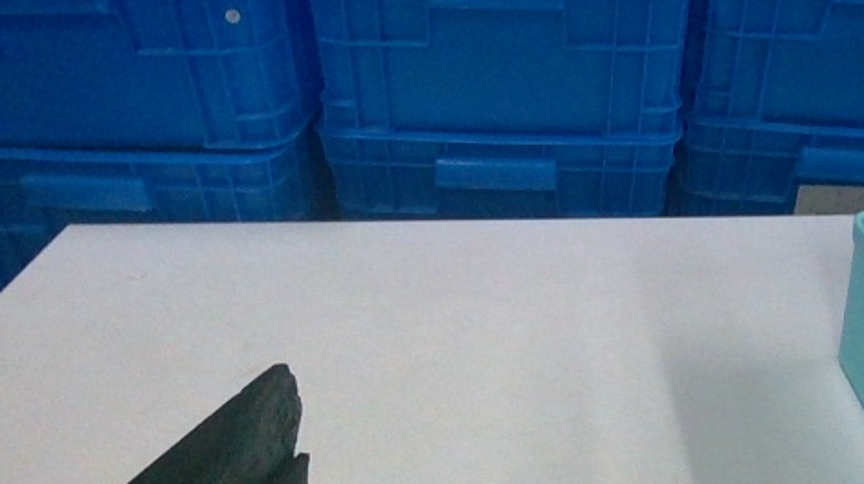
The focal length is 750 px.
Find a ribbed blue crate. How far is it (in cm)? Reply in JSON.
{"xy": [549, 33], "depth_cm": 58.0}
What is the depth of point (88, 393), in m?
0.442
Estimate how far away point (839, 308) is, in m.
0.511
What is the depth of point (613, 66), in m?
0.595
